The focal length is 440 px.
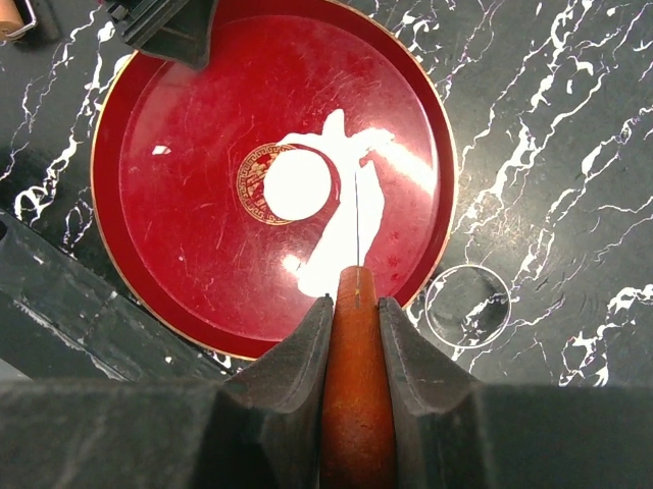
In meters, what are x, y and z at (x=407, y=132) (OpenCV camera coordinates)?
(0.070, -0.095, 0.372)

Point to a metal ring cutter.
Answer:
(467,303)

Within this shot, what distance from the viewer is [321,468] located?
0.086 metres

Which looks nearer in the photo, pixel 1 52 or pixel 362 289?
pixel 362 289

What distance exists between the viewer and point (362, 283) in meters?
0.146

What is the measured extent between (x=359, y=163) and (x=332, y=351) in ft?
0.937

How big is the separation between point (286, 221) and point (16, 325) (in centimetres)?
27.3

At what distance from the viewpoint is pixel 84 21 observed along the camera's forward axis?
398 millimetres

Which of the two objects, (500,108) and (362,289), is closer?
(362,289)

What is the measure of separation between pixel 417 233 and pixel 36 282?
0.353m

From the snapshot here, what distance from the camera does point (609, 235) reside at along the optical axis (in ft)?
1.188

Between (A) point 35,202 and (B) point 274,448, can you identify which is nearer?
(B) point 274,448

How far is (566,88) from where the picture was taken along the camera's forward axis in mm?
356

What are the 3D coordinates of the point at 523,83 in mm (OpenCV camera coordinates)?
(167, -136, 359)

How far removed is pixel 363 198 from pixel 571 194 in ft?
0.587

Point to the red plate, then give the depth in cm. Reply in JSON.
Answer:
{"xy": [185, 102], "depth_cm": 38.9}

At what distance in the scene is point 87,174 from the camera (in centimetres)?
41.0

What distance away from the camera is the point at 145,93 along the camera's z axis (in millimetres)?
392

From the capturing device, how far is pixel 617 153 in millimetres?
355

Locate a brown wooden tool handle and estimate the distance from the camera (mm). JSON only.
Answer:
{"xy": [356, 397], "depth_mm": 92}
